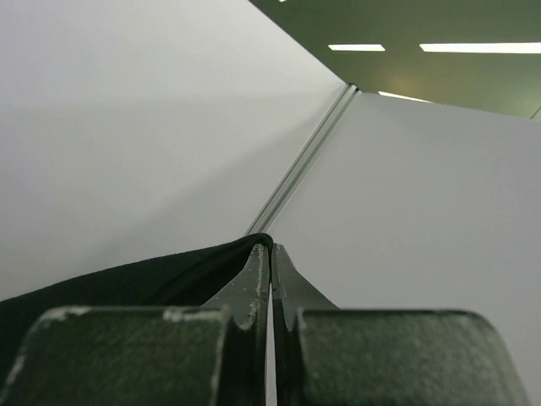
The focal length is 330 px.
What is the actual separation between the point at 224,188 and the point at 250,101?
0.628 ft

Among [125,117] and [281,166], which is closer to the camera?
[125,117]

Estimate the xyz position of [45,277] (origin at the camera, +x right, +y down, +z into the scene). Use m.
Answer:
(-0.480, 0.149, 0.687)

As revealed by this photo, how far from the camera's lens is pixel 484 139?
1.618ft

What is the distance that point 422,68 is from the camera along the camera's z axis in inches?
19.69

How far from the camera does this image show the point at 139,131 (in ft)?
2.051

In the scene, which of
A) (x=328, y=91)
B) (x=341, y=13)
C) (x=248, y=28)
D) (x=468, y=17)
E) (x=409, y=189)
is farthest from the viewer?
(x=328, y=91)

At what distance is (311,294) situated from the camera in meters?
0.088

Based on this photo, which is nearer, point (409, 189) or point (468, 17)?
point (468, 17)

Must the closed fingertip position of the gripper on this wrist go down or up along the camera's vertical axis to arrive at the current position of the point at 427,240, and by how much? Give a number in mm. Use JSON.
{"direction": "down", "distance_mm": 32}

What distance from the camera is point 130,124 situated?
61.6 cm

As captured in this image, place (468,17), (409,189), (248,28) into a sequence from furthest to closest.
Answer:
(248,28)
(409,189)
(468,17)

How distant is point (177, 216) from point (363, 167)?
404mm

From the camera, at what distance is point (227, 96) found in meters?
0.649

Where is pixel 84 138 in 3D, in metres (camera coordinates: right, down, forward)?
(-0.346, -0.125, 0.601)

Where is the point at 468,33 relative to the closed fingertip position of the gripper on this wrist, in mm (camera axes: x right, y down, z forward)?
(231, -223, 236)

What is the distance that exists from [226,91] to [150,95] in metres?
0.140

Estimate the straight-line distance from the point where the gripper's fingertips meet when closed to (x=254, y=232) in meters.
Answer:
0.632

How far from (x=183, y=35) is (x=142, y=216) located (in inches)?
14.30

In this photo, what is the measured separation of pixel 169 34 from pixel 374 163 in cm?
43.4

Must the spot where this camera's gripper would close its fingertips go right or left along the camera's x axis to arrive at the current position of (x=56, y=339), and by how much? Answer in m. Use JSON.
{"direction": "left", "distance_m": 0.020}

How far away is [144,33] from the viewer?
563mm

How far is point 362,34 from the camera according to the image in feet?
1.624

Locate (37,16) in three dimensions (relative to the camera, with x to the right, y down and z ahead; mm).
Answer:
(-368, -296, 510)

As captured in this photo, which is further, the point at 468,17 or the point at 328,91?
the point at 328,91

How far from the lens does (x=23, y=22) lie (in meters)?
0.509

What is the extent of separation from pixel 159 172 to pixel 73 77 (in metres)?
0.218
